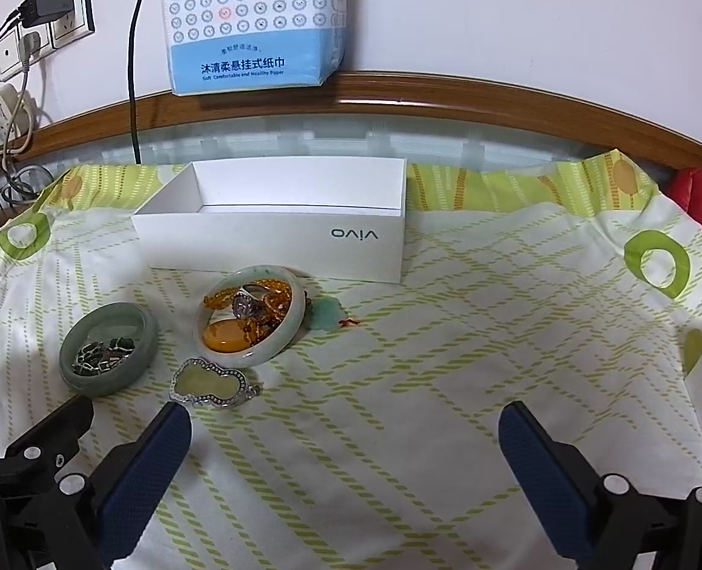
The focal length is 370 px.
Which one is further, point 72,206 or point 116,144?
point 116,144

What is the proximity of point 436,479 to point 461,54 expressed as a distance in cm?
34.8

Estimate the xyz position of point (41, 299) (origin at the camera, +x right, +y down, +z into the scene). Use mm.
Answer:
(-250, 8, 224)

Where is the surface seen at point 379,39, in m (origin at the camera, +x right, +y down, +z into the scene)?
(0.028, -0.237, 0.301)

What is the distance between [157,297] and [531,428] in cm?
22.5

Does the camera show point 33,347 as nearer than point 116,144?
Yes

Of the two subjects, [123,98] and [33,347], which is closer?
[33,347]

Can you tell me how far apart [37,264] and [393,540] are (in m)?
0.366

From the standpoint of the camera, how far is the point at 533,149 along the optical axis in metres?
0.323

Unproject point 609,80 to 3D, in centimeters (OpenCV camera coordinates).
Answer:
(26.2, -21.2, 26.8)

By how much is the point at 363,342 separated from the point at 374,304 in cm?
2.9

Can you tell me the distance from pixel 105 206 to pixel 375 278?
305mm

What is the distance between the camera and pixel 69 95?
0.365m

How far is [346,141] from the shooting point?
36.6cm

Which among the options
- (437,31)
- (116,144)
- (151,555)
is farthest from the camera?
(116,144)

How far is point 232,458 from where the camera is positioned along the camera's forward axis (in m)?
0.142

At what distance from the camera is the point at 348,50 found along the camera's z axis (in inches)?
12.28

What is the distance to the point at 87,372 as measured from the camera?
16.7cm

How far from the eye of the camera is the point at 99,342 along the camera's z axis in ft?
0.623

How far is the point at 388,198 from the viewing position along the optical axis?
0.951 ft

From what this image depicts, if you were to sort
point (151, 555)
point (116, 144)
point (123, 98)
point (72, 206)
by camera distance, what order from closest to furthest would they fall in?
1. point (151, 555)
2. point (72, 206)
3. point (123, 98)
4. point (116, 144)

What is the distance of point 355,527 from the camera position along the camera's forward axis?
0.120m

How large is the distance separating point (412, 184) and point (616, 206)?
19.1 cm
